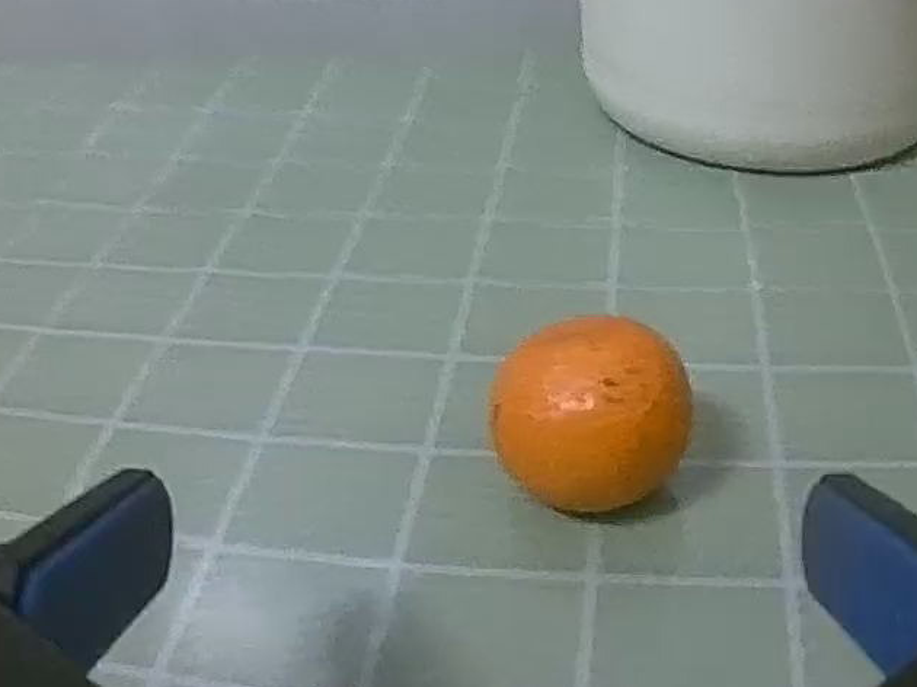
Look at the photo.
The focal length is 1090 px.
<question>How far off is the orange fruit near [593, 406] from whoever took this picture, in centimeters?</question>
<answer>The orange fruit near [593, 406] sits about 18.7 cm away.</answer>
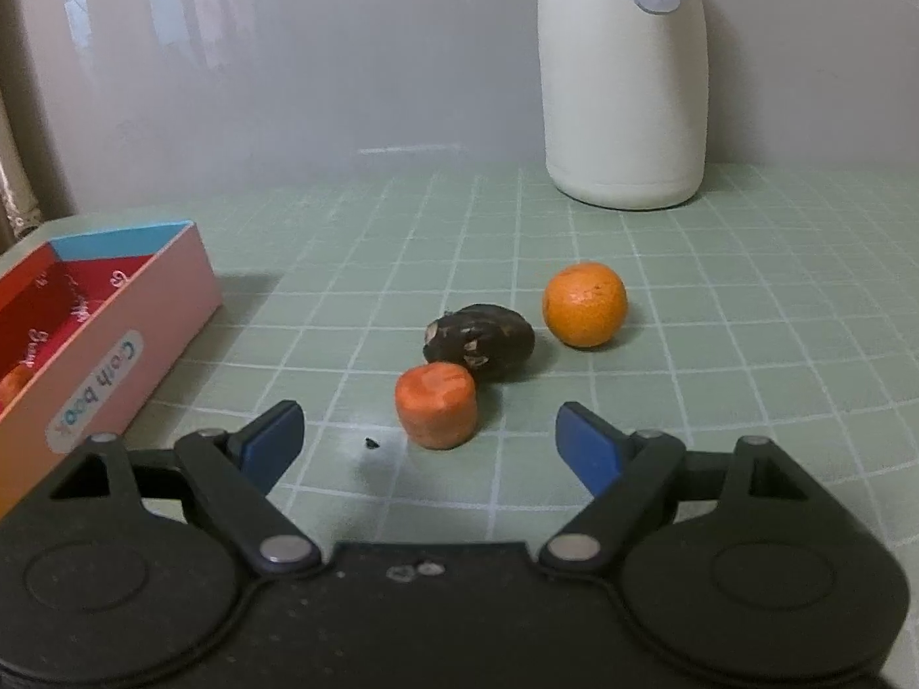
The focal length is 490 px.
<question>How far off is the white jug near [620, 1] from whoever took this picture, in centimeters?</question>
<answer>The white jug near [620, 1] sits about 24.2 cm away.</answer>
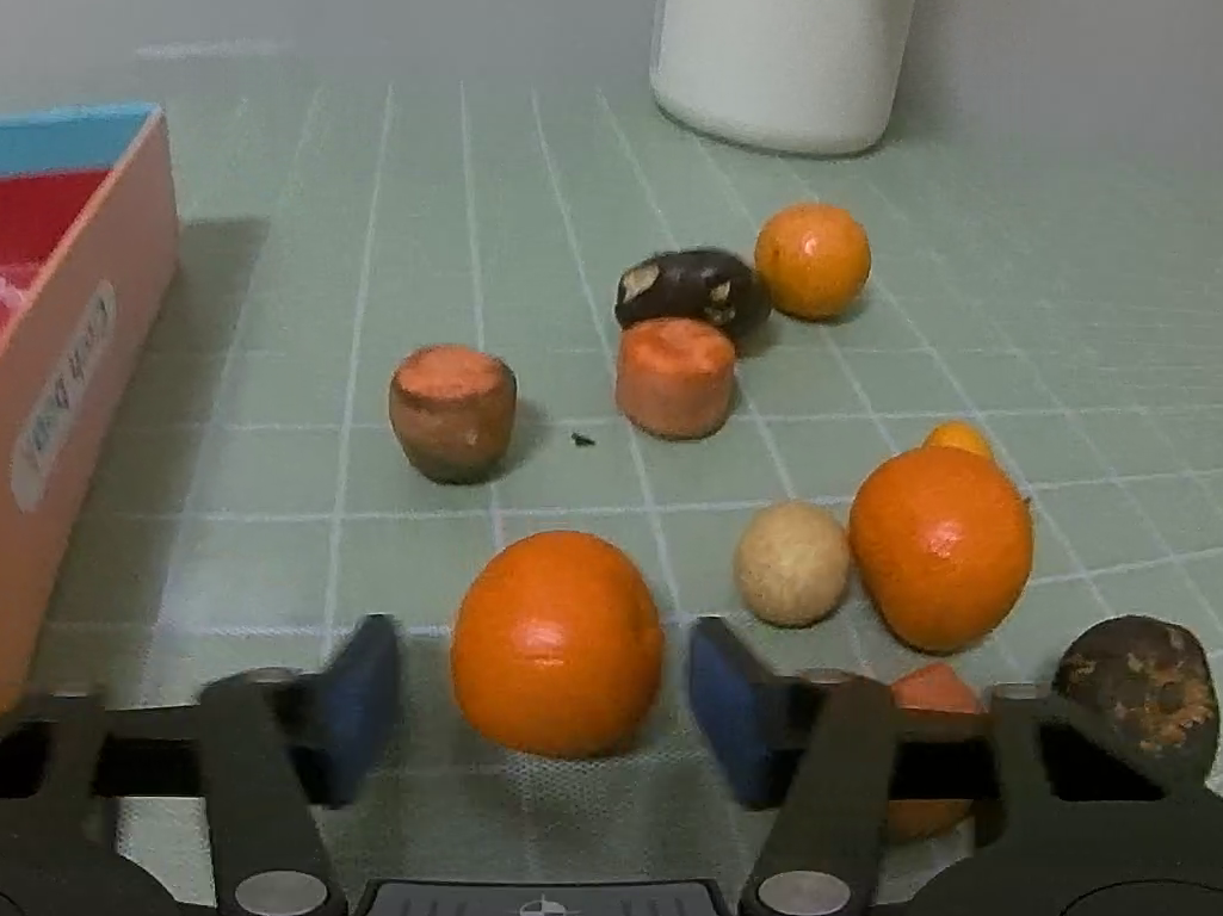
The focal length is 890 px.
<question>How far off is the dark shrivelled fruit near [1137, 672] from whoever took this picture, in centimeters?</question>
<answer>The dark shrivelled fruit near [1137, 672] sits about 13.7 cm away.</answer>
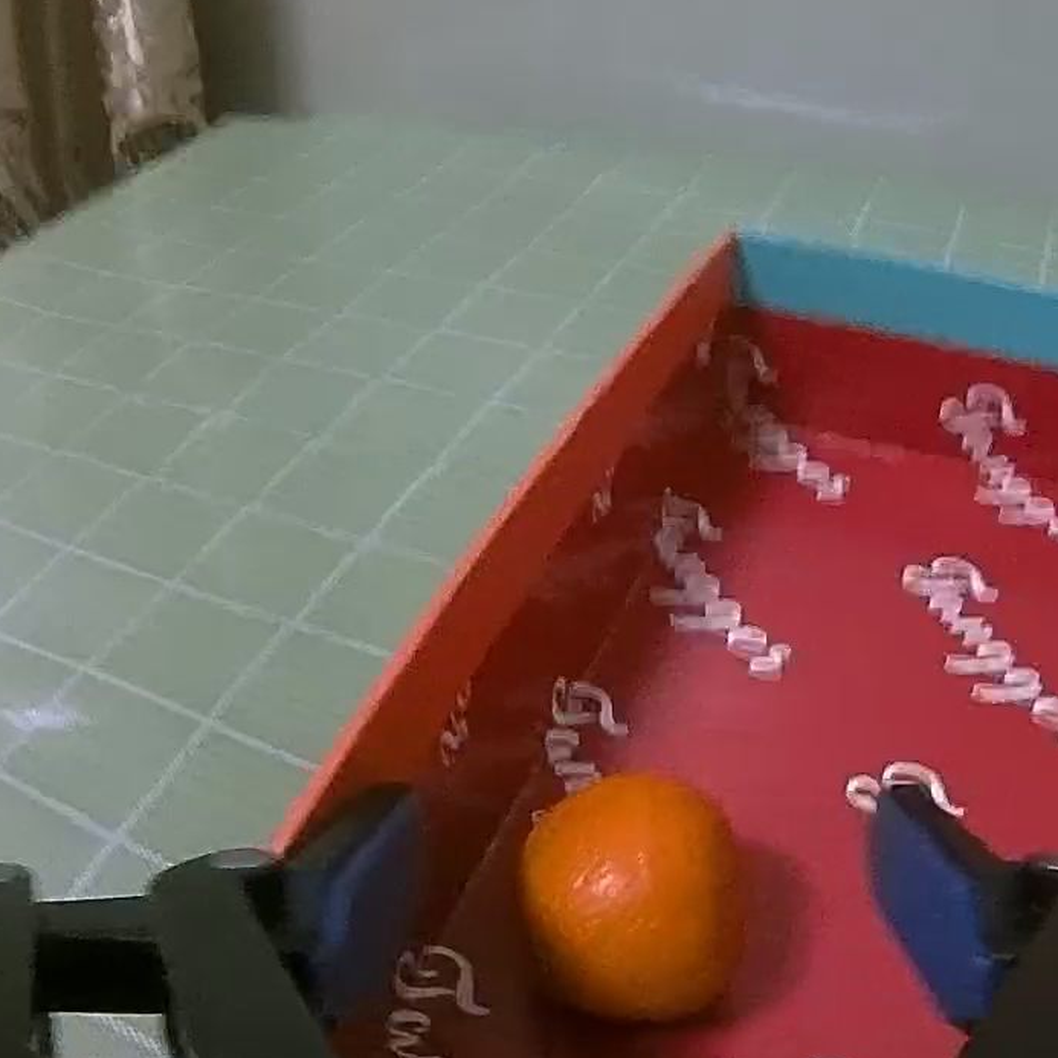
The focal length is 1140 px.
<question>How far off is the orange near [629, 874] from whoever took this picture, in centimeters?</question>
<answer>The orange near [629, 874] sits about 15.7 cm away.</answer>
